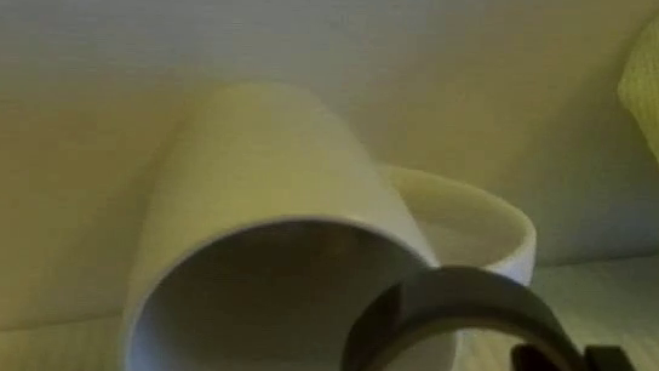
The point at (378, 124): how much farther than the white mug at (262, 161)? (in metres) Digits only. 0.082
In this picture, how far from the camera is the point at (47, 45)? (in metres) Digits only. 0.282
Tell which is farther away: the point at (549, 338) or the point at (213, 318). point at (213, 318)
Based on this photo, what's the distance between the point at (213, 318) and the white mug at (262, 161)? (in metres) Digits only. 0.072
Give me the depth of the point at (454, 177). (in metres) Digits only. 0.321
